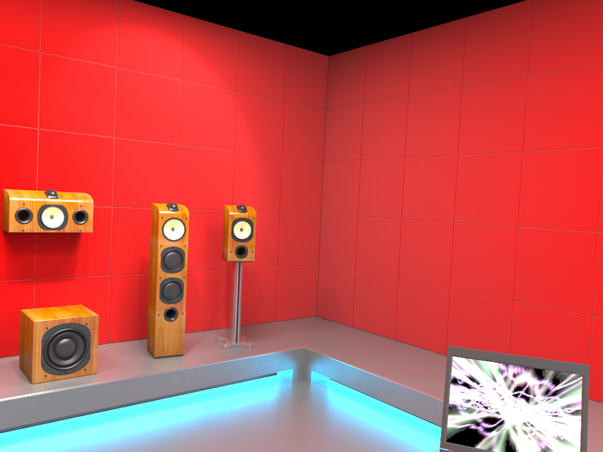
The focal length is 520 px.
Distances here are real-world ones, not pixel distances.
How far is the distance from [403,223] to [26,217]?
2.73m

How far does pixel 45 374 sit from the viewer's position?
2981 millimetres

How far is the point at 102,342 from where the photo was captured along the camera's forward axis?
3788mm

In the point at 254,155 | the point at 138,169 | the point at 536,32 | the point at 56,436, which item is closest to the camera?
the point at 56,436

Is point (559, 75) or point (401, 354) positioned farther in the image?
point (401, 354)

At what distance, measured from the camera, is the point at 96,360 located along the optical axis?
3.16 m

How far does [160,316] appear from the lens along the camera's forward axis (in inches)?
138

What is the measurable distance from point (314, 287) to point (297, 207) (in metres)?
0.81

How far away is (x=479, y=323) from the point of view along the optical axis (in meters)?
3.70

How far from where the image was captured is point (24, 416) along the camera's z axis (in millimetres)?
2764

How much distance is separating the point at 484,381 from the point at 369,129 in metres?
3.43

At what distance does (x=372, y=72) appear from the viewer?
4523mm

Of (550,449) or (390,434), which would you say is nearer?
(550,449)

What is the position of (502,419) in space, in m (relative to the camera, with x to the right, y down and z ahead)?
(0.51, 0.49, 1.32)

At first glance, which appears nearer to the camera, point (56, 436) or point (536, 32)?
point (56, 436)

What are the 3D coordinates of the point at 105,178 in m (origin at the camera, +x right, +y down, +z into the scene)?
(-1.40, -0.34, 3.73)

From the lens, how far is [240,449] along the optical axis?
2.82 metres

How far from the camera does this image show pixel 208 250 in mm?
4287

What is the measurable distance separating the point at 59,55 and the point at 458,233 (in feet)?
9.98

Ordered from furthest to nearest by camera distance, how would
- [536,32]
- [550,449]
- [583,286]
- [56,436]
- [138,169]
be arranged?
[138,169] → [536,32] → [583,286] → [56,436] → [550,449]

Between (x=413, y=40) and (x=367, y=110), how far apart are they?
0.69m

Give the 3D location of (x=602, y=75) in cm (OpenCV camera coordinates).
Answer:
(178, -89, 308)

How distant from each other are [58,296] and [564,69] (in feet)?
11.9
